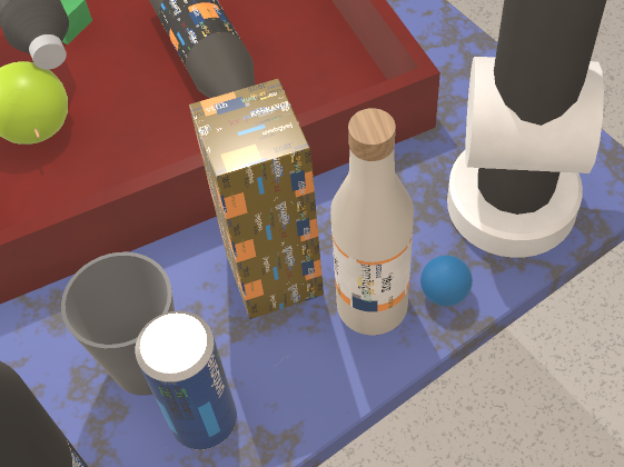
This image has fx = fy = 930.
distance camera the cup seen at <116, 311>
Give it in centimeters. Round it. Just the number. 74
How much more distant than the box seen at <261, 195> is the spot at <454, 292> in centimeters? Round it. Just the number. 10
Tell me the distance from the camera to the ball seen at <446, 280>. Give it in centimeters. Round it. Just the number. 75
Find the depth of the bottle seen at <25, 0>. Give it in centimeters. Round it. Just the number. 86
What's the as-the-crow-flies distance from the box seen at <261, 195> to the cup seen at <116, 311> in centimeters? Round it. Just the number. 18
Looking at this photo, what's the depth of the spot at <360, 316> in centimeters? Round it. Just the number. 75
